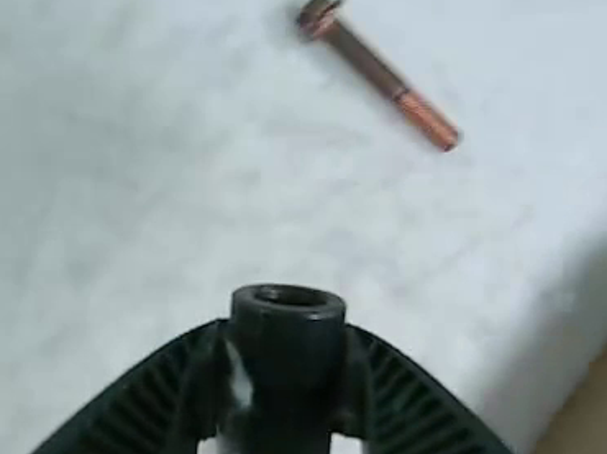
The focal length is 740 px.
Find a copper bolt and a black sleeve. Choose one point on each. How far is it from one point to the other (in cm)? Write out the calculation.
Copper bolt: pixel (378, 71), depth ≈ 25.2 cm
Black sleeve: pixel (279, 397), depth ≈ 12.2 cm
Gap across the image ≈ 8.6 cm
Depth gap = 25.2 - 12.2 = 13.0 cm
Distance = sqrt(gap across the image^2 + depth gap^2) = sqrt(8.6^2 + 13.0^2) = 15.6 cm
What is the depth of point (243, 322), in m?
0.124
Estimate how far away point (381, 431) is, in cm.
10.3
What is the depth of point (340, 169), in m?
0.252
